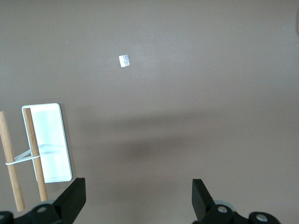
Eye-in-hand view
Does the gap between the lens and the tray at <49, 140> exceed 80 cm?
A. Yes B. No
B
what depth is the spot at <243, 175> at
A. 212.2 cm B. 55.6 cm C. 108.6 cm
B
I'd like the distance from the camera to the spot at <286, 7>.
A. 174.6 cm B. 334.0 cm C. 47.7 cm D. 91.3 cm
C
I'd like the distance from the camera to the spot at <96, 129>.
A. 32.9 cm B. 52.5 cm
B
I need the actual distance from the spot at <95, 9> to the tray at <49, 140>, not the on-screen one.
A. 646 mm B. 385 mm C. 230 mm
B
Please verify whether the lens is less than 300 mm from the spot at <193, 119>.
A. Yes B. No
B
